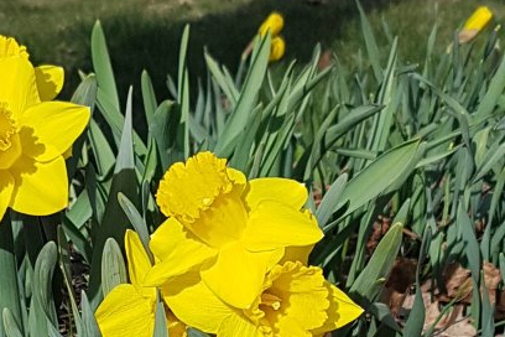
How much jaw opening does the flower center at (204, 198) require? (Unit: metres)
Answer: ~0.05 m
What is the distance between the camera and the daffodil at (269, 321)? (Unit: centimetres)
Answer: ~78 cm
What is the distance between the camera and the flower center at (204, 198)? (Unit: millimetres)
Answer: ~768 mm
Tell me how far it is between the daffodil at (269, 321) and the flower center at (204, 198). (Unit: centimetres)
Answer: ~7 cm
